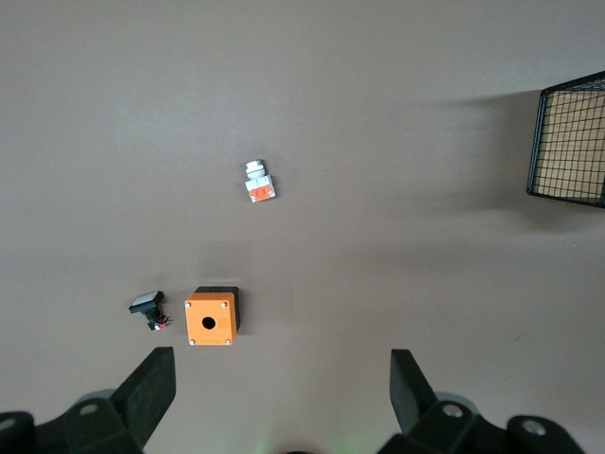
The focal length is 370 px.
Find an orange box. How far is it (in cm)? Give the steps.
Location: (213, 306)
Edges: (212, 287), (212, 344)
Size in the image = 344 - 287 = 57 px
Actual size ~ 9.4 cm
Depth = focal length * actual size / size in the image = 370 * 9.4 / 57 = 61.0 cm
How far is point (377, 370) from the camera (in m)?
0.652
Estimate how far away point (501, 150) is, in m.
0.564
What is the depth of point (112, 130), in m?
0.584
